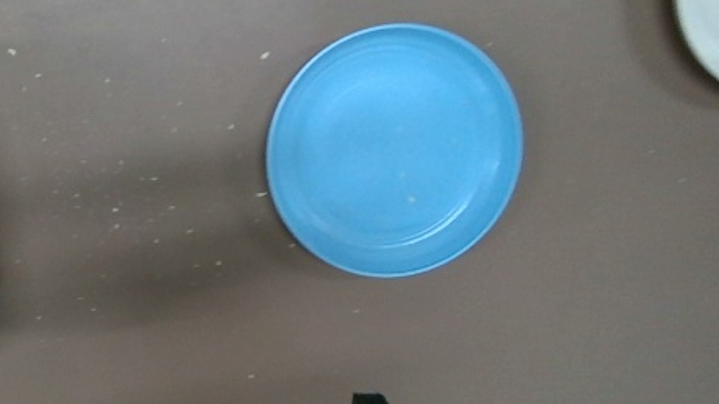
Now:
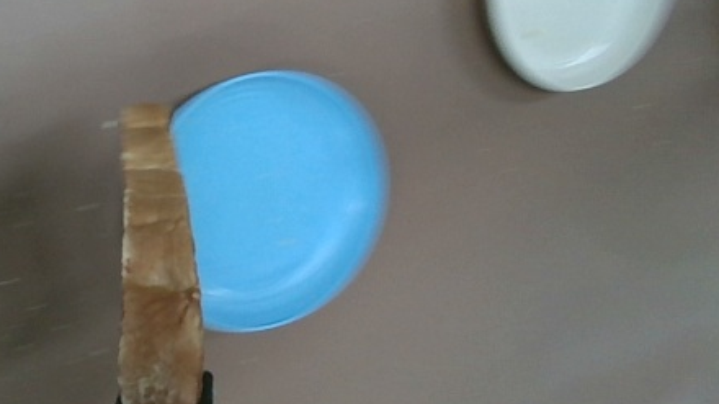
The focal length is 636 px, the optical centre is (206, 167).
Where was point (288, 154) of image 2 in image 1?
[427, 112]
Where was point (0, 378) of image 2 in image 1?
[133, 261]
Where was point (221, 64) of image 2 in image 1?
[374, 16]
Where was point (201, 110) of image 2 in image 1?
[348, 54]
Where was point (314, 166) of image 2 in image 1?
[453, 129]
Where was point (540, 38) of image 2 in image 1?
out of view
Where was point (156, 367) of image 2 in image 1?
moved
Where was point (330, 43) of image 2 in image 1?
[488, 12]
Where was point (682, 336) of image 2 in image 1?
out of view
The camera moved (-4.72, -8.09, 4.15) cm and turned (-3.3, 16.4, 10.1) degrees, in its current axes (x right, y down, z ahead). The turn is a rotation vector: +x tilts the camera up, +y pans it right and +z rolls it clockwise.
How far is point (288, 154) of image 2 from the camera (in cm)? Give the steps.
Match in image 1: (427, 112)
Lens distortion: small
Corrected for the turn = (427, 112) rotated by (3.3, -16.4, -10.1) degrees = (223, 58)
Shift in y = 58 - 154 = -96 px
Pixels from centre = 58 - 167 = -109 px
Depth = (focal length · move down - pixels from centre · move ahead) / shift = (636 · (-8.09) - (-109) · 4.15) / (-96) = (-5145.24 - (-452.35)) / (-96) = -4692.89 / (-96) = 48.9 cm
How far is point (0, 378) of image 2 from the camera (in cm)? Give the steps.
Match in image 1: (133, 261)
Lens distortion: small
Corrected for the turn = (133, 261) rotated by (3.3, -16.4, -10.1) degrees = (-45, 258)
Shift in y = 258 - 378 = -120 px
Pixels from centre = 258 - 167 = 91 px
Depth = (focal length · move down - pixels from centre · move ahead) / shift = (636 · (-8.09) - 91 · 4.15) / (-120) = (-5145.24 - 377.65) / (-120) = -5522.89 / (-120) = 46.0 cm
